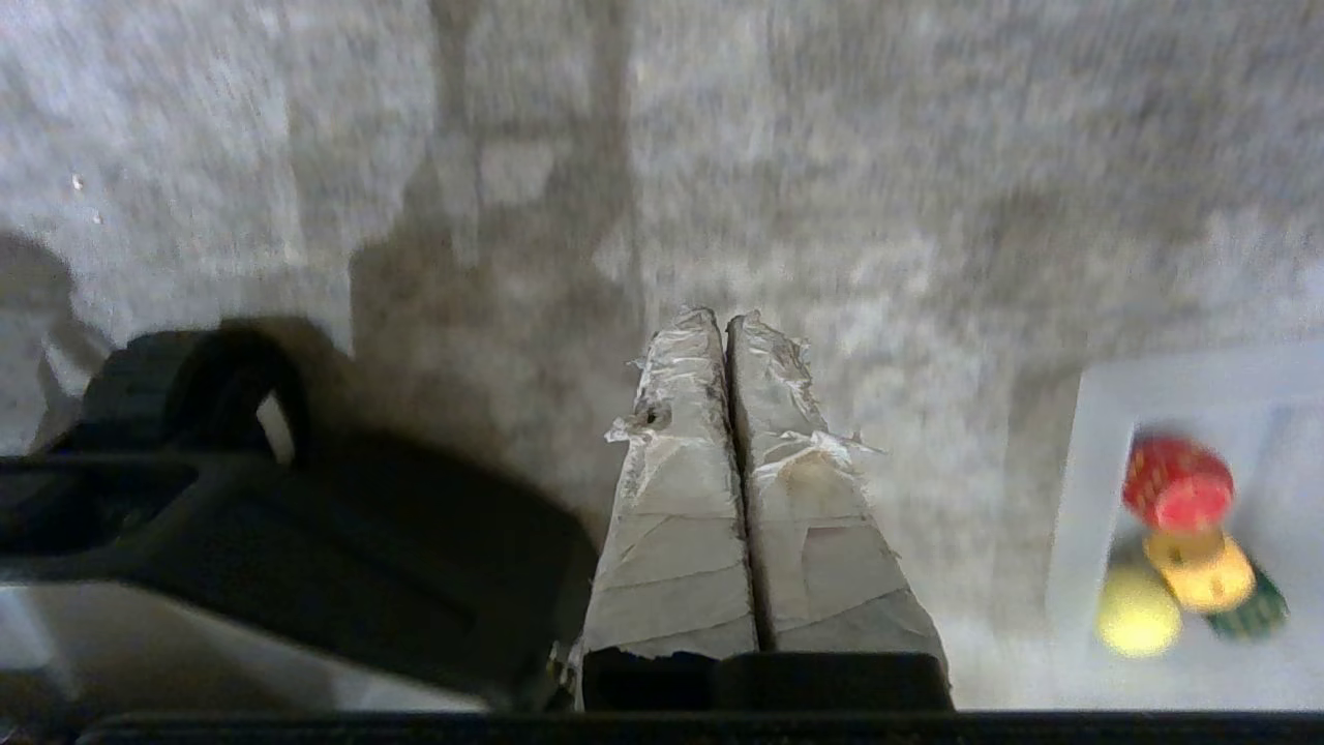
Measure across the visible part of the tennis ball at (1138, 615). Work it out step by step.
Physical size ≈ 7.3 cm
Opposite edges: (1138, 560), (1138, 657)
Apparent size = 657 - 560 = 97 px
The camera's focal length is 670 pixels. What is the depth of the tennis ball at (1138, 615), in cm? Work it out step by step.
Distance = focal length * physical size / apparent size = 670 * 7.3 / 97 = 50.4 cm
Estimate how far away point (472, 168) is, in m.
0.405
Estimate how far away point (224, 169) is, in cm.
41.3
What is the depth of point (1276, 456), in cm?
48.0
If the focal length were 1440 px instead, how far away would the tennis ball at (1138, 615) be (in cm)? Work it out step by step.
Distance = focal length * physical size / apparent size = 1440 * 7.3 / 97 = 108.4 cm
